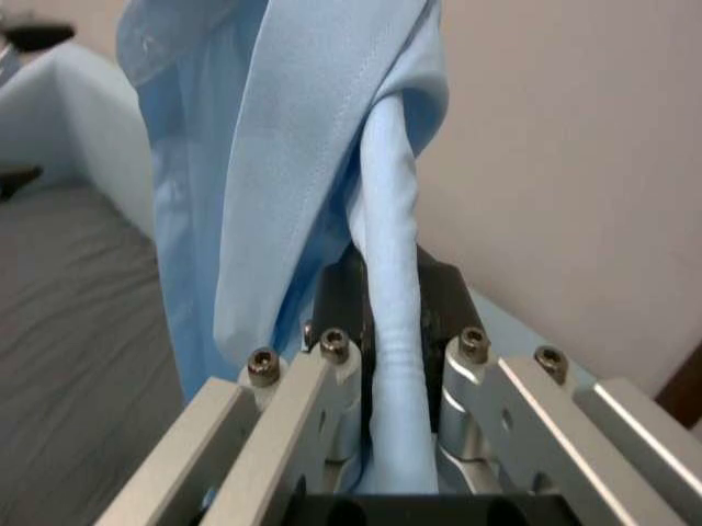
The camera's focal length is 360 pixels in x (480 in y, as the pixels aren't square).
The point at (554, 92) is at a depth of 0.546 m.
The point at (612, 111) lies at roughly 0.515 m from the camera.
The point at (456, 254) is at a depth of 0.732 m.
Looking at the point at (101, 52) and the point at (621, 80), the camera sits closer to the point at (621, 80).
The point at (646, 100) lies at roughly 0.491 m from the camera.
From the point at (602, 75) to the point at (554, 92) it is 0.061 m.
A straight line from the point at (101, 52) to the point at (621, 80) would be 1.259 m long.
